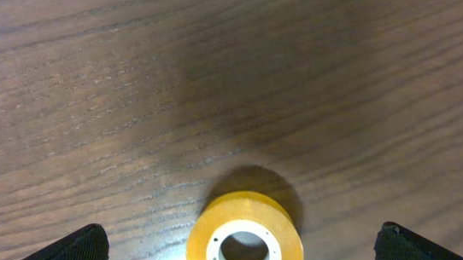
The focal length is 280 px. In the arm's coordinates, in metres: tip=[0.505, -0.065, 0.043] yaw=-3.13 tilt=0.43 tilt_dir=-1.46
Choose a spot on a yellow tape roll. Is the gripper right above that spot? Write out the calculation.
Yellow tape roll: pixel (243, 212)
Where the gripper would land: (241, 219)
Gap right in the image ~ 0.001 m
Gap up in the image ~ 0.003 m
Image right, in the arm's axes = (cos(yaw), sin(yaw)) = (cos(-3.13), sin(-3.13)) = (-1.000, -0.012)
Image up, in the arm's axes = (-sin(yaw), cos(yaw)) = (0.012, -1.000)
Move = gap right * image right + gap up * image up = 0.001 * (-1.000, -0.012) + 0.003 * (0.012, -1.000) = (-0.001, -0.003) m
Target = tip + move = (0.505, -0.065) + (-0.001, -0.003) = (0.504, -0.068) m
Length of the move = sqrt((-0.001)**2 + (-0.003)**2) = 0.003 m
Lined up (within 0.02 m)? 0.003 < 0.02, so yes
